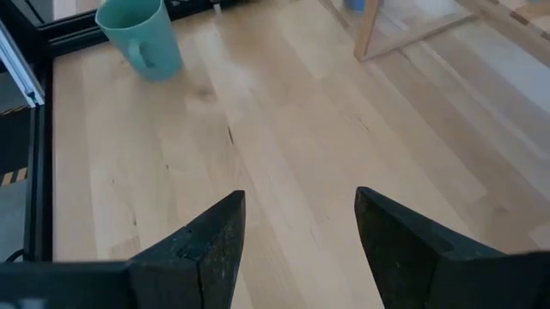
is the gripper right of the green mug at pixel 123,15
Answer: Yes
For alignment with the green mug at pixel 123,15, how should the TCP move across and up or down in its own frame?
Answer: Left: 9.0 inches and up: 4.1 inches
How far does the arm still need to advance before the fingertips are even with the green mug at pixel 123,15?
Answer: 13.5 inches
